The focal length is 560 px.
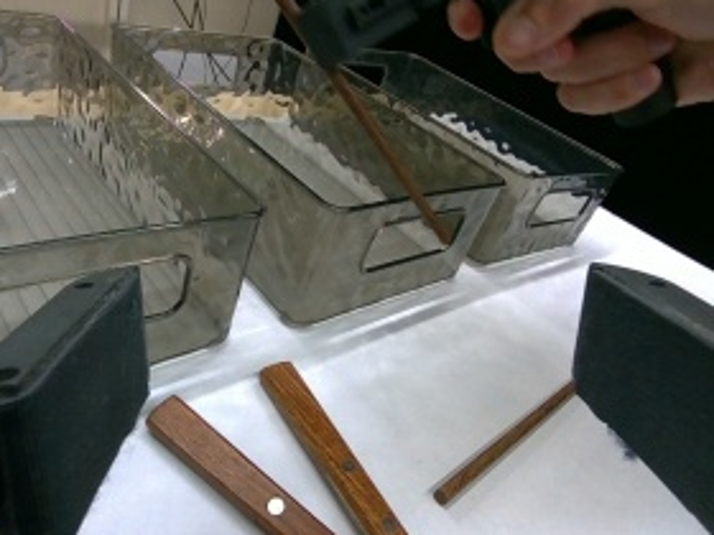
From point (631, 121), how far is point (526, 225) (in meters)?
0.19

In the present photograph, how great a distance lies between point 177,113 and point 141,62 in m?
0.06

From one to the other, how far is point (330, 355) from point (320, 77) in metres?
0.28

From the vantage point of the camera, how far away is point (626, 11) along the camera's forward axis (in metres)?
0.21

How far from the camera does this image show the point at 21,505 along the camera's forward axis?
0.199 feet

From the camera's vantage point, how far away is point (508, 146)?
0.55 meters

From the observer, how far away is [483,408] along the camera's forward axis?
291mm

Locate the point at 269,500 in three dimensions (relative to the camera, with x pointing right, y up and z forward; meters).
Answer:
(-0.032, -0.084, 0.199)

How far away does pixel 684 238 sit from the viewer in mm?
861

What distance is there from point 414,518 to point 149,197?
0.21m

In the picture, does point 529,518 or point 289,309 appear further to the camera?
point 289,309

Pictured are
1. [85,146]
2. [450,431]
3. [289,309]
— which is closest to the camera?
[450,431]

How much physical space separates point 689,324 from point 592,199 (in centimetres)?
41.1

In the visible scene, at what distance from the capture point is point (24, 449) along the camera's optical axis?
5.9 centimetres

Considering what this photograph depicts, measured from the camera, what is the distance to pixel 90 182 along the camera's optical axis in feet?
1.12

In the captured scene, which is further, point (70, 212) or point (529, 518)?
point (70, 212)

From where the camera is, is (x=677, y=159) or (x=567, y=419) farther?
(x=677, y=159)

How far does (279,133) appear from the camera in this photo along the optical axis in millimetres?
507

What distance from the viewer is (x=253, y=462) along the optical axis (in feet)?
0.68

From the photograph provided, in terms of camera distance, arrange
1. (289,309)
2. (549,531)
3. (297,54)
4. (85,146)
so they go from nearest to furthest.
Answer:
(549,531), (289,309), (85,146), (297,54)

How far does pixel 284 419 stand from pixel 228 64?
0.34m

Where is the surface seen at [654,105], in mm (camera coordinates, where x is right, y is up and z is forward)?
(118, 65, 226)

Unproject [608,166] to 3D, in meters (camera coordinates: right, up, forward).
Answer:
(0.209, 0.084, 0.474)
